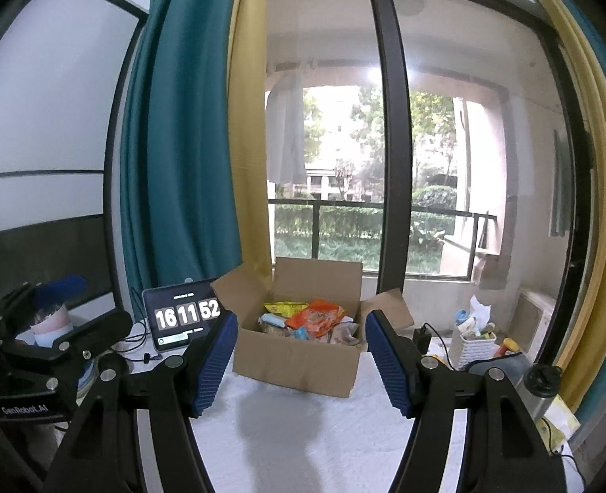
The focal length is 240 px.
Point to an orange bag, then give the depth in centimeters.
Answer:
(316, 316), 59.5 centimeters

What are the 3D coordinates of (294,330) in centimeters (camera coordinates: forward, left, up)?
(54.9, 2.0, -19.6)

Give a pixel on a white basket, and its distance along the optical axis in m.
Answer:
(473,344), 0.431 m

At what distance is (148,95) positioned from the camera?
0.534m

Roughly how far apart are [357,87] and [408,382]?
2.944 ft

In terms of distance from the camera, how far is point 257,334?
1.580 feet

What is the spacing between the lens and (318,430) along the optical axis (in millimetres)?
361

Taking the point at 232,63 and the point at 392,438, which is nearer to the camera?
the point at 392,438

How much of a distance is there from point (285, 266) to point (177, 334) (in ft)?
1.235

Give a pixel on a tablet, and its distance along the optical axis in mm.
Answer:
(184, 318), 606 mm

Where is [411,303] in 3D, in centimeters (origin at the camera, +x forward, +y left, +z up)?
(197.3, -96.2, -50.4)

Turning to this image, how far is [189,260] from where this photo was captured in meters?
0.657

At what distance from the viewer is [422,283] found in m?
1.920

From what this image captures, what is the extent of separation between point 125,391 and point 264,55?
69.9cm

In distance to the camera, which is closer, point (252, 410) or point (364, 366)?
point (252, 410)

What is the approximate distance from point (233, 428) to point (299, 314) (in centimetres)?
31.9

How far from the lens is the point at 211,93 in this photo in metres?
0.501

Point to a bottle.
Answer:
(539,390)

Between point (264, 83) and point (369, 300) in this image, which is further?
point (369, 300)

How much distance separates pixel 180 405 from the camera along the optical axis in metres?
0.059

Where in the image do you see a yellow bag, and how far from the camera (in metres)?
(283, 306), 0.657 metres

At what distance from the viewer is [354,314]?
0.669m
